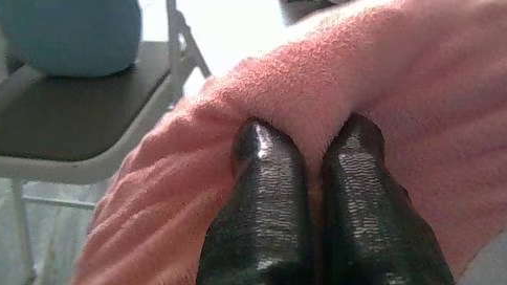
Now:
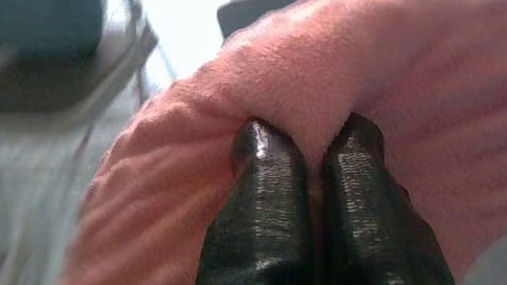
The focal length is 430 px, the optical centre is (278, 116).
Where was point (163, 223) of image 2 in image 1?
moved
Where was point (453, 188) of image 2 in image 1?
moved
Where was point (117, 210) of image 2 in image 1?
moved
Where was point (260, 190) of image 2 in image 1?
on the gripper
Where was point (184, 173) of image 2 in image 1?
moved
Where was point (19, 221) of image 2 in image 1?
[45, 247]
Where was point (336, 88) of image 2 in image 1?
moved
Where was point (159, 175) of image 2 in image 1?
moved
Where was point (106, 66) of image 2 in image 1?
[142, 94]
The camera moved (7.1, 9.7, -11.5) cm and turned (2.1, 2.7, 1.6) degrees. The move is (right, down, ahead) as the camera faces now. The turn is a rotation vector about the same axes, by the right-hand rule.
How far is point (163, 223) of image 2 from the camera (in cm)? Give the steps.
Match in image 1: it moved, so can't triangulate
Estimated depth ~ 10.2 cm
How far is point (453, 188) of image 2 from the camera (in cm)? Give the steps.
Match in image 1: it moved, so can't triangulate
Estimated depth ~ 9.9 cm
